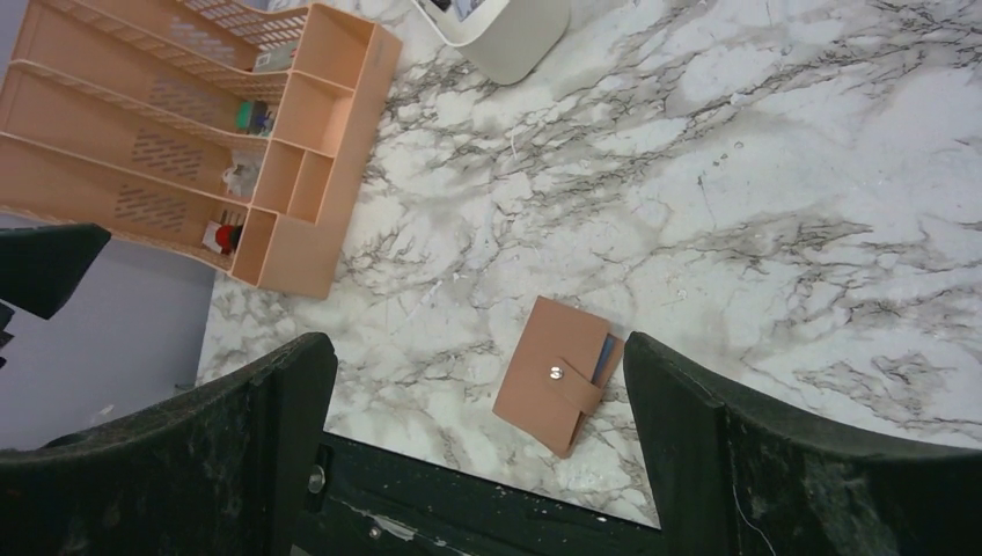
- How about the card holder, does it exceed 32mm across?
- Yep.
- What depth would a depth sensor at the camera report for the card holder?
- 386mm.
